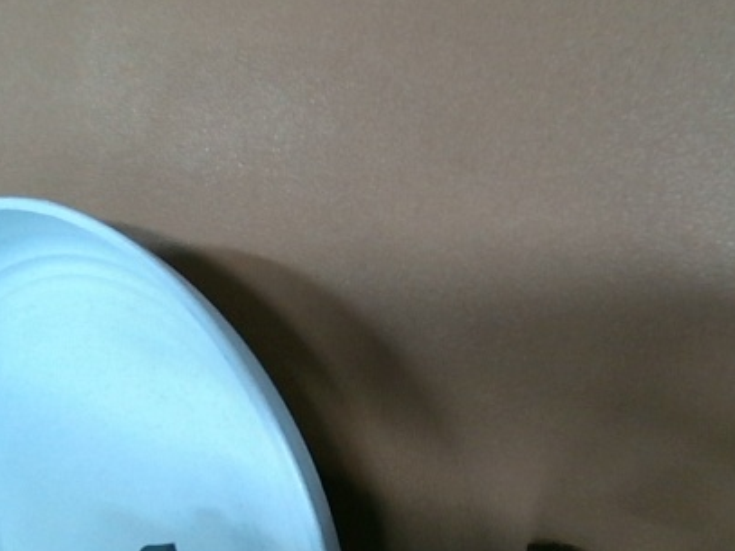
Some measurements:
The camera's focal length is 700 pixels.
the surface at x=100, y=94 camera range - 8.1 inches
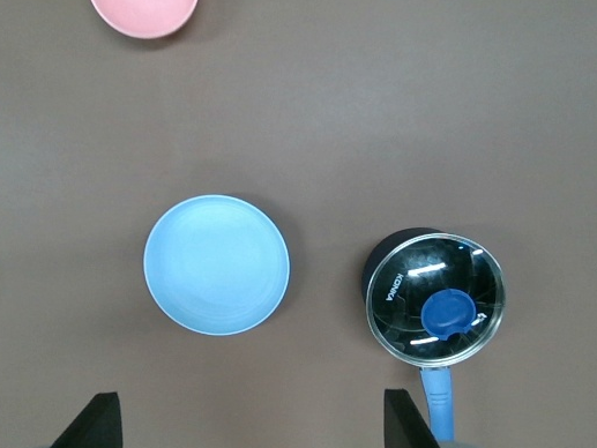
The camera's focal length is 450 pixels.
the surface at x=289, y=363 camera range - 25.4 inches
